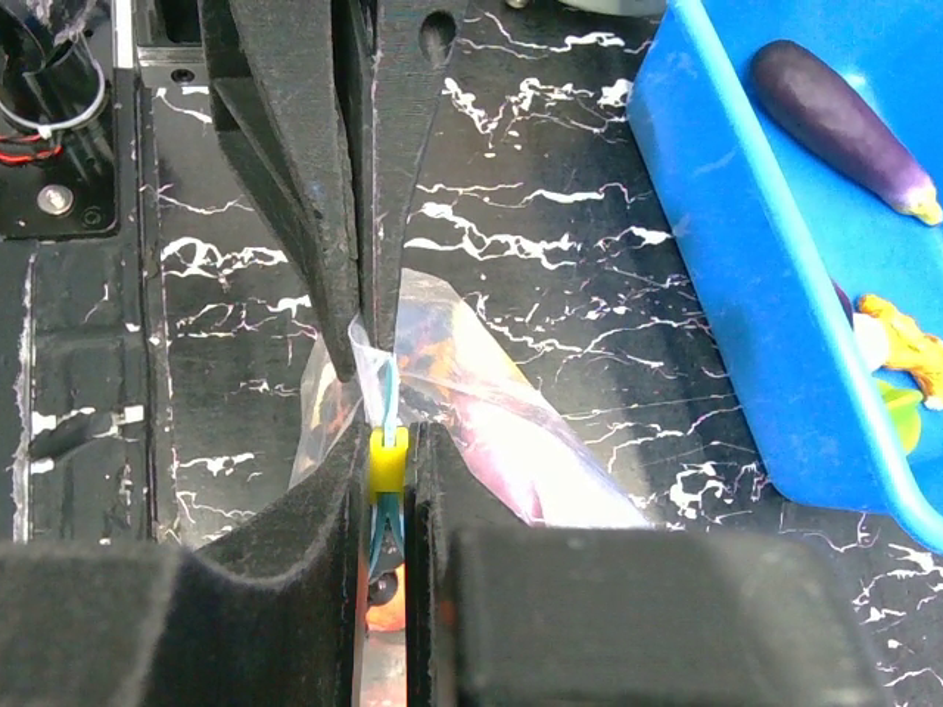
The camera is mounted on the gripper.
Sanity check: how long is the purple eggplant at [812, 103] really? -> Approx. 8 inches
